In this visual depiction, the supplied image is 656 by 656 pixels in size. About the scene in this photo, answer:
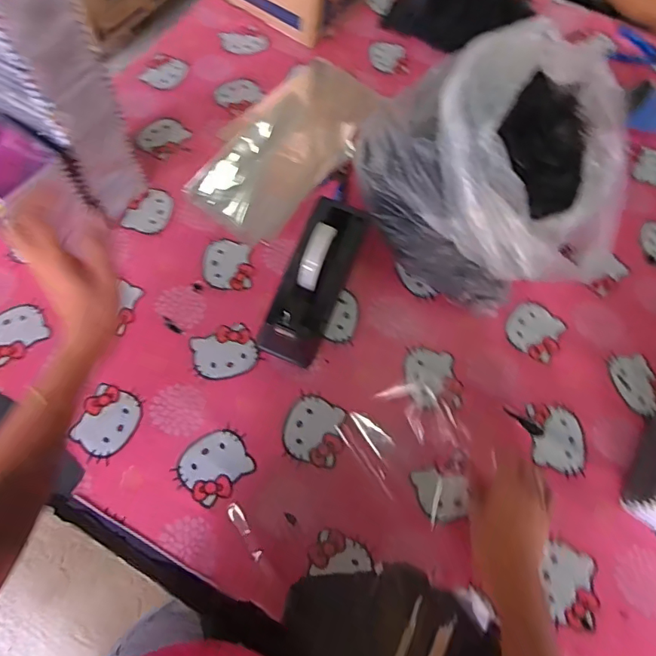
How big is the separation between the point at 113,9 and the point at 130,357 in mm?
1935

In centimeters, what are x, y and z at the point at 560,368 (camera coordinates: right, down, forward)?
(31.7, 5.3, 68.3)

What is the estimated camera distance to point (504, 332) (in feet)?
2.271

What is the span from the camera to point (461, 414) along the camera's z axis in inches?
25.25

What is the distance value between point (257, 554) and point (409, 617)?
0.179 metres

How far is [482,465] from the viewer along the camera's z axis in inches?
24.15

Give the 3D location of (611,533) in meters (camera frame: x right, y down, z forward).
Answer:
(0.338, 0.243, 0.617)

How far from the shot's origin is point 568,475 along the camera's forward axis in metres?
0.632

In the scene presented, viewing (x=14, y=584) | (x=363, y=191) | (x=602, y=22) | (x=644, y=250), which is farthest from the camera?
(x=14, y=584)

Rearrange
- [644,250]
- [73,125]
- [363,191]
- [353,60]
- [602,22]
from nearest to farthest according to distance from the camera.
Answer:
[73,125] → [363,191] → [644,250] → [353,60] → [602,22]

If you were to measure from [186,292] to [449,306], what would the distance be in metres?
0.374

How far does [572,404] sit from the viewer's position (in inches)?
26.24

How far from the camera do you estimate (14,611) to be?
1.315m

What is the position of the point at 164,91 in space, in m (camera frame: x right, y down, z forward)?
(-0.295, -0.427, 0.824)

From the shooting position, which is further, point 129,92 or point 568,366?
point 129,92

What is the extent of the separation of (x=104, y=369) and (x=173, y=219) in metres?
0.245

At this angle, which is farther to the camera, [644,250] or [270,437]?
[644,250]

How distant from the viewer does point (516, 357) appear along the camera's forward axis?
2.245 ft

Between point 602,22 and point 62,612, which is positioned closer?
point 602,22

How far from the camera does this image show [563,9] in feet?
3.295

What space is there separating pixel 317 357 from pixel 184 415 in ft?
0.607

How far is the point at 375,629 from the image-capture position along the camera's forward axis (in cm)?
55.0

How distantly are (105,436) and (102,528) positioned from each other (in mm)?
103
